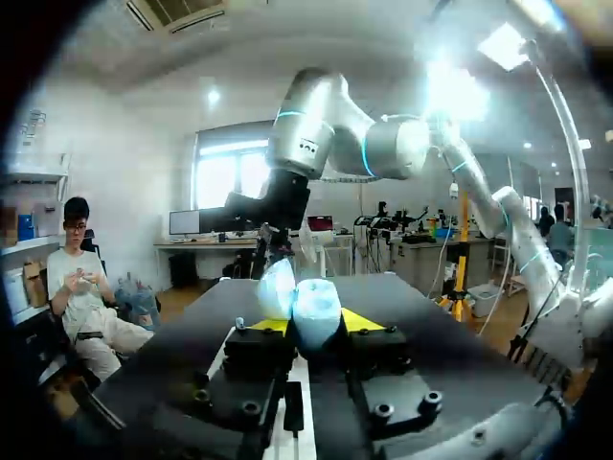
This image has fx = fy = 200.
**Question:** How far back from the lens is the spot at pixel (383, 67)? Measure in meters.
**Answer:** about 1.519 meters

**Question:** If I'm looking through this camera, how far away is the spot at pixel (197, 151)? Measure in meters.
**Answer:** about 2.690 meters

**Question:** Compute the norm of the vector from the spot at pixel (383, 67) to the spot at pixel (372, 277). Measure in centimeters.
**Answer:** about 217.3 centimeters

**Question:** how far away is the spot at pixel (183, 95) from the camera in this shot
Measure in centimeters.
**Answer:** about 160.2 centimeters

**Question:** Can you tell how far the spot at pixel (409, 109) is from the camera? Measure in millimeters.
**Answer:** about 2251 millimeters

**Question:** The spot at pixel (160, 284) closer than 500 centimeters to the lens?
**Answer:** yes

